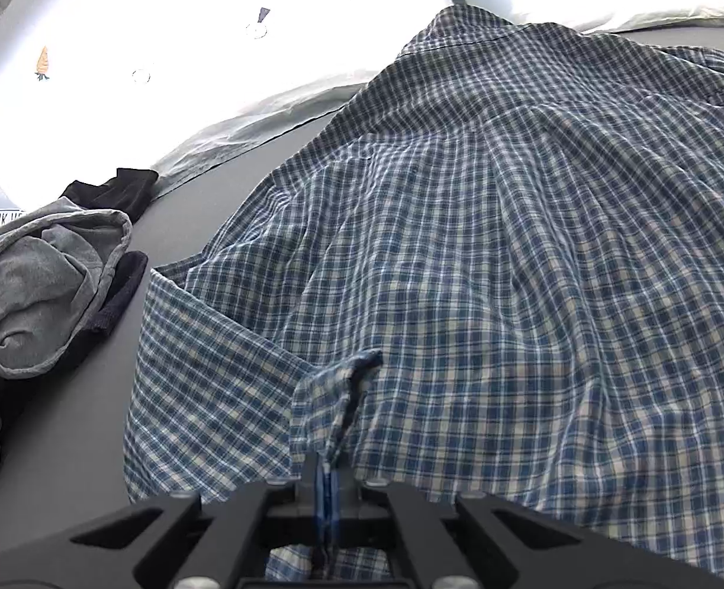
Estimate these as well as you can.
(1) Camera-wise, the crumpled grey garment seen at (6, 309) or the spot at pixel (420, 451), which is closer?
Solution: the spot at pixel (420, 451)
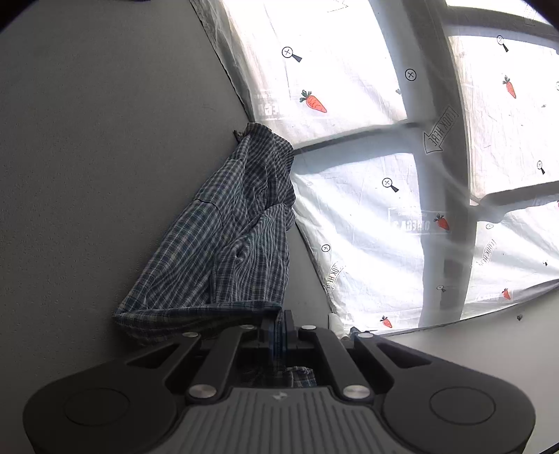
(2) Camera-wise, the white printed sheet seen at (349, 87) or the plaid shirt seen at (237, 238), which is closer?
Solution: the plaid shirt
